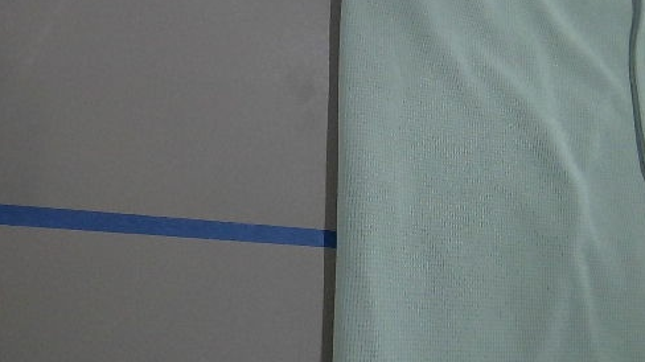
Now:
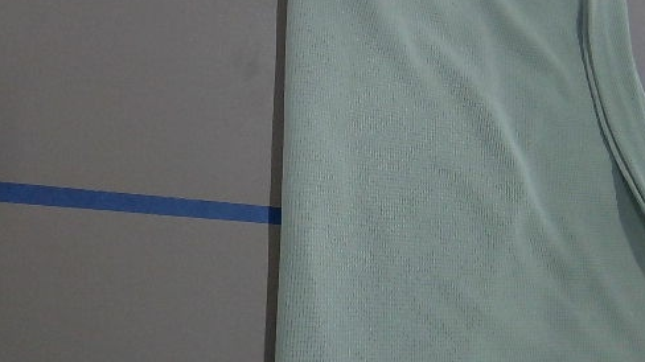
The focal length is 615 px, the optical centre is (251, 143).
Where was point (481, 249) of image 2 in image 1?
[539, 270]
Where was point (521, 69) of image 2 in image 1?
[576, 86]
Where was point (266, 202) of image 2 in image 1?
[321, 226]
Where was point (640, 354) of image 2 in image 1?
out of view
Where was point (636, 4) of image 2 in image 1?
out of view
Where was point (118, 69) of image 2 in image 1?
[176, 94]
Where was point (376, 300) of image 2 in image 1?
[433, 324]
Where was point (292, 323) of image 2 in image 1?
[351, 347]
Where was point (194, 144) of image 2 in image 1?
[251, 168]
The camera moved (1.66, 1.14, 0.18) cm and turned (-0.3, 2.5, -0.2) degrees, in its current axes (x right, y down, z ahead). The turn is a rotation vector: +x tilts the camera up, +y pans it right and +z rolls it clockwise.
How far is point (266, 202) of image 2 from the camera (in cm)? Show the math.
Match in image 1: (321, 226)
Lens distortion: small
Corrected for the turn = (321, 226) rotated by (0.3, -2.5, 0.2) degrees = (294, 223)
Disparity in x = 294 − 266 = 28 px
Pixels from centre = 294 − 251 = 43 px
Depth = (focal length × move right − pixels from centre × move ahead) / disparity = (615 × 1.66 − 43 × 0.18) / 28 = (1020.9 − 7.74) / 28 = 1013.16 / 28 = 36.2 cm
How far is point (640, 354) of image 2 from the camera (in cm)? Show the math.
Match in image 1: out of view, so can't triangulate
Depth by eye ≈ 42.8 cm
